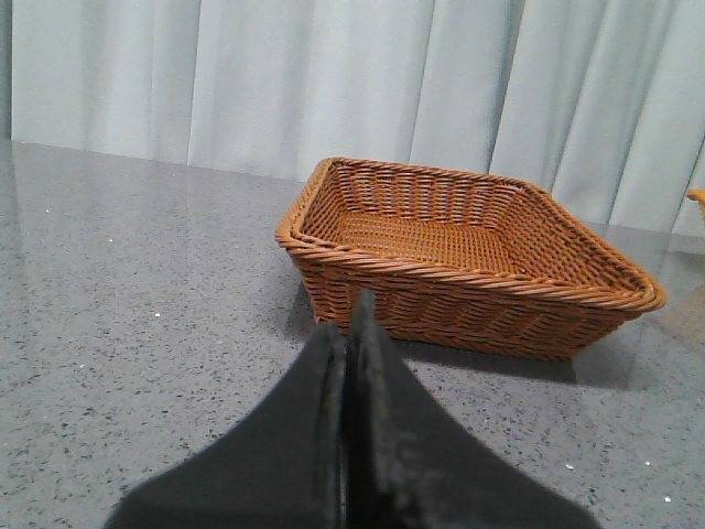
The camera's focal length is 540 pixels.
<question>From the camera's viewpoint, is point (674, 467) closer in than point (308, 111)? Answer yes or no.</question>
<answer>Yes.</answer>
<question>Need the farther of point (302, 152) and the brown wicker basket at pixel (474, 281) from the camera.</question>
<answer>point (302, 152)</answer>
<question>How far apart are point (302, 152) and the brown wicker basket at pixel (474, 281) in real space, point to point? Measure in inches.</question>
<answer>20.5</answer>
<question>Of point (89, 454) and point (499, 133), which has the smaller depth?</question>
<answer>point (89, 454)</answer>
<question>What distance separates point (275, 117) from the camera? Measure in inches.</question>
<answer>30.1</answer>
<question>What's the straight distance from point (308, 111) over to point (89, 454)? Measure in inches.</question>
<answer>23.6</answer>
